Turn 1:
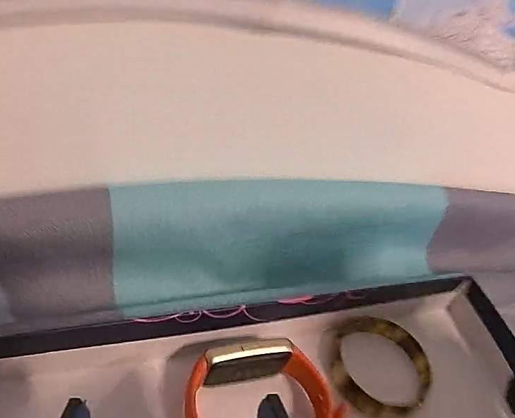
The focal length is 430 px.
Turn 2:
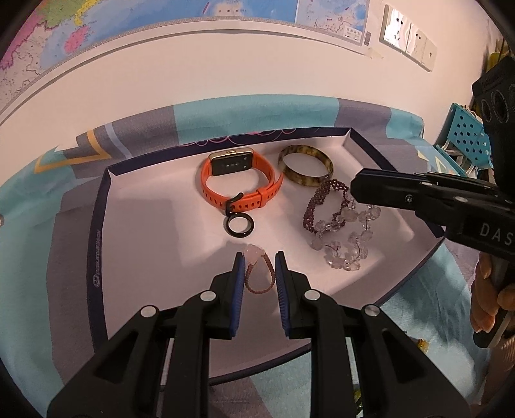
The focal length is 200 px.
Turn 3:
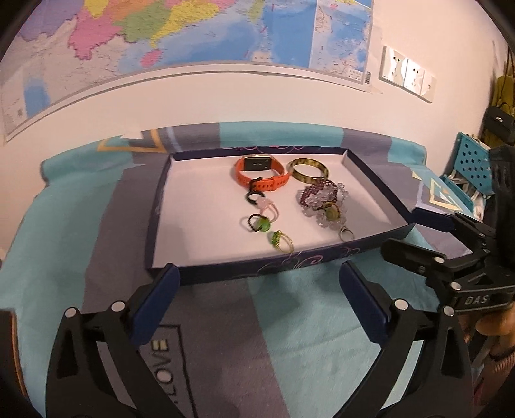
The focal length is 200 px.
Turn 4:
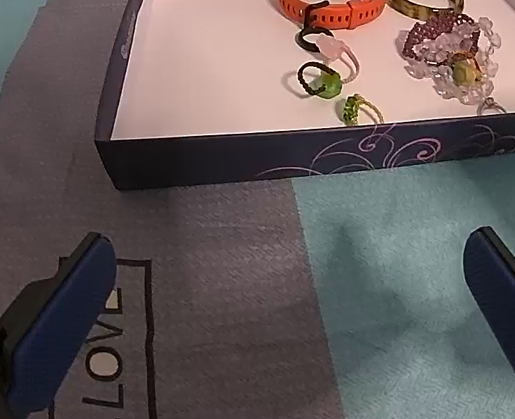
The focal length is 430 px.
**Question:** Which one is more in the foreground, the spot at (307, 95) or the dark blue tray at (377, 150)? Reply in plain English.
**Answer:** the dark blue tray at (377, 150)

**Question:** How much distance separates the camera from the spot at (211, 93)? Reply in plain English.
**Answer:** It's 8.7in away.

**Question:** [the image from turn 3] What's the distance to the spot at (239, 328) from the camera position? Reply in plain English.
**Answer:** Roughly 5.1in from the viewpoint.

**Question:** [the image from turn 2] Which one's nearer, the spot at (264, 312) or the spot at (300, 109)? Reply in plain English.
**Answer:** The spot at (264, 312) is closer.

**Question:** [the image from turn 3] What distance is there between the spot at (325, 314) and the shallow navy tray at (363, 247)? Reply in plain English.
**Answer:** Estimated: 3.2in.

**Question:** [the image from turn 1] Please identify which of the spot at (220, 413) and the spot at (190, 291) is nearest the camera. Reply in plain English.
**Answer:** Closer: the spot at (220, 413)

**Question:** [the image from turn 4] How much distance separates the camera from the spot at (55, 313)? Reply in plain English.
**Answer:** Roughly 3.2in from the viewpoint.

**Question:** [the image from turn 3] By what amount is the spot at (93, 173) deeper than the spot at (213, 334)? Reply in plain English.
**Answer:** It's 5.7in deeper.

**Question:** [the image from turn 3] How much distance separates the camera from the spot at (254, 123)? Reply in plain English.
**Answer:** Looks like 13.1in.

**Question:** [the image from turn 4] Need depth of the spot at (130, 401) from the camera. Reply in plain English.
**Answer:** It's roughly 5.4in from the lens.

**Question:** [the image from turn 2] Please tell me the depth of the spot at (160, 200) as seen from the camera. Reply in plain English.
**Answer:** About 6.4in.

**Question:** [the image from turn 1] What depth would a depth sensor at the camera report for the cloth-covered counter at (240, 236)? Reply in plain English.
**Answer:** Roughly 9.8in.

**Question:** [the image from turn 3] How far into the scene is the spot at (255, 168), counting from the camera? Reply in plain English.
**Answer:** Its depth is about 11.0in.

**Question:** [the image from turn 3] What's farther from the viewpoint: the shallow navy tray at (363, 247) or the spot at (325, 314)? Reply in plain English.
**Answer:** I think the shallow navy tray at (363, 247).

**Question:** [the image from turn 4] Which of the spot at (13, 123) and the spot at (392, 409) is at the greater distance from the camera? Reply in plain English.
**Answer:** The spot at (13, 123) sits farther back.

